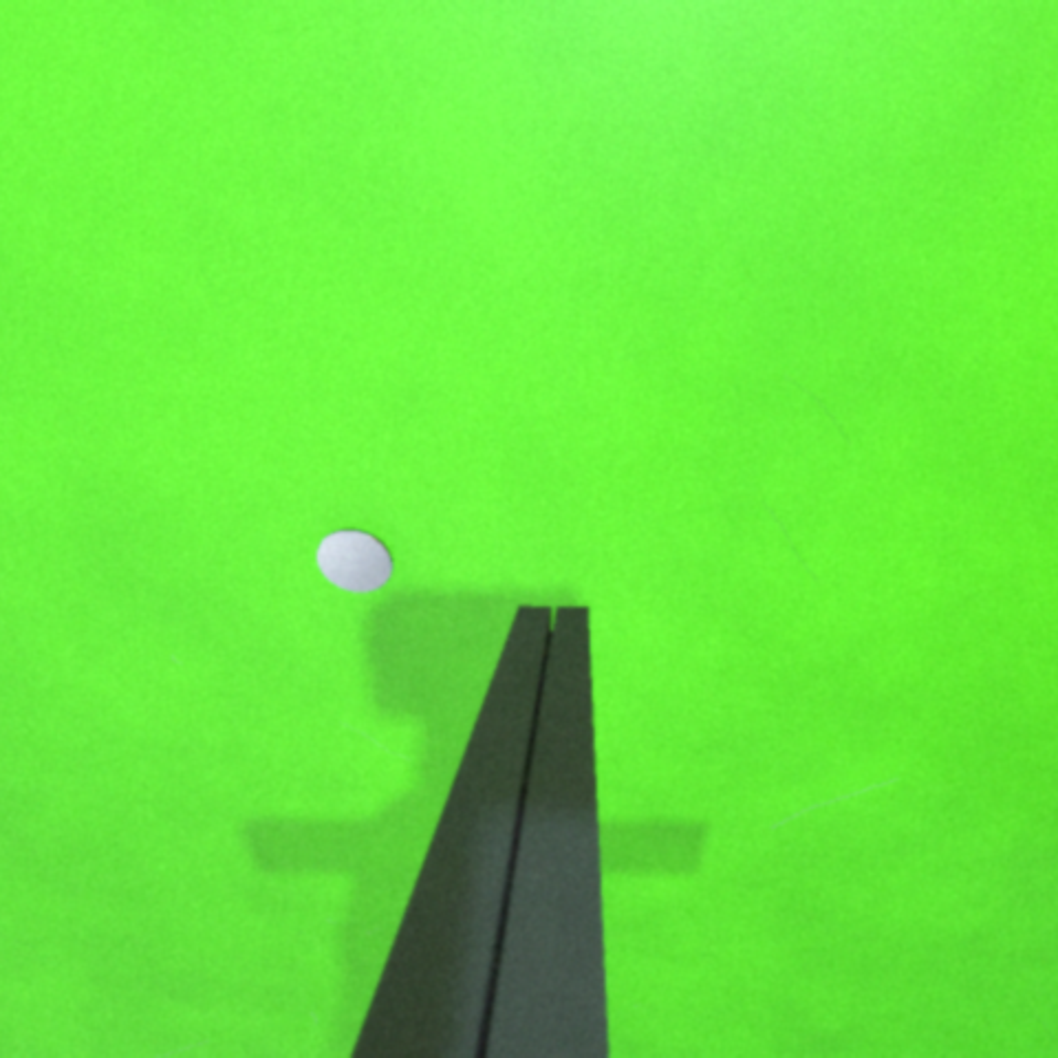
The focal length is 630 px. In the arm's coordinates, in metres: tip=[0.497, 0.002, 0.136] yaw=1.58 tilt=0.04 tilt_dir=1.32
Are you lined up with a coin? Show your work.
Coin: pixel (355, 560)
Going straight down, the gripper lands at: (564, 499)
Offset right in the image ~ -0.063 m
Offset up in the image ~ -0.020 m
Image right, in the arm's axes = (cos(yaw), sin(yaw)) = (cos(1.58), sin(1.58)) = (-0.009, 1.000)
Image up, in the arm's axes = (-sin(yaw), cos(yaw)) = (-1.000, -0.009)
Move = offset right * image right + offset up * image up = -0.063 * (-0.009, 1.000) + (-0.020) * (-1.000, -0.009) = (0.021, -0.063) m
New position = tip + move = (0.497, 0.002) + (0.021, -0.063) = (0.518, -0.061) m
Length of the move = sqrt(0.021**2 + (-0.063)**2) = 0.066 m
Lined up (within 0.02 m)? 0.066 >= 0.02, so no
